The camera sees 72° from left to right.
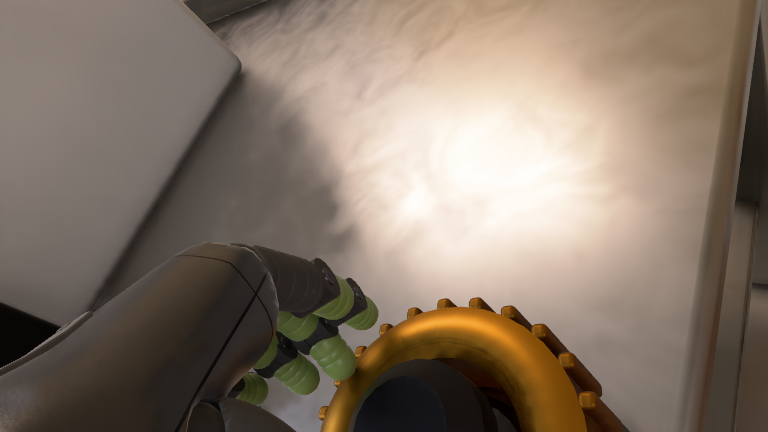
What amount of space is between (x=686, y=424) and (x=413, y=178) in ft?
0.861

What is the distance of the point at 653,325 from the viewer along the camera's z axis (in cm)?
27.7

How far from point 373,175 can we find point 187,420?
1.299 ft

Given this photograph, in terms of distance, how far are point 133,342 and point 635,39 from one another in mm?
405

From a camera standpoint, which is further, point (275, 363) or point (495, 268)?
point (495, 268)

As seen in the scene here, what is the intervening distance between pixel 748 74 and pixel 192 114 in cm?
62.1

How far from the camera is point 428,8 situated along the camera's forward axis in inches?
22.81

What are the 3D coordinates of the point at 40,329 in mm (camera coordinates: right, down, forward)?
(-253, 83, 389)

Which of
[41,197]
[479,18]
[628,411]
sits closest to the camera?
[628,411]

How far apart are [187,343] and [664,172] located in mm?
307

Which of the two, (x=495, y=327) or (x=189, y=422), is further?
(x=495, y=327)

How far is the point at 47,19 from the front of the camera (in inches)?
22.90

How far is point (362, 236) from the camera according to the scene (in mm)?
440

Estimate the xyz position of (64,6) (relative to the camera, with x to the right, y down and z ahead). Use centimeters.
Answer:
(-35.9, -23.5, 59.4)

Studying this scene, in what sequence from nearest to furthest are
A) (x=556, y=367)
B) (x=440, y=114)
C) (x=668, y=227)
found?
(x=556, y=367) → (x=668, y=227) → (x=440, y=114)

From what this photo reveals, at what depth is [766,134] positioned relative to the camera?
70.3 cm

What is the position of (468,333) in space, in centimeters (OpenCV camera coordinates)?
(3.2, 4.4, 19.9)

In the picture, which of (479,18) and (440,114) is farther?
(479,18)

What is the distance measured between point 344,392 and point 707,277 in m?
0.198

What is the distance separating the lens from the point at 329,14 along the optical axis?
0.718m

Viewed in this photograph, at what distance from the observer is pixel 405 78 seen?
0.531m

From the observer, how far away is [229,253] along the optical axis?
130 millimetres

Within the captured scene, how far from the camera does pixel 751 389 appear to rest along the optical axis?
0.951 m
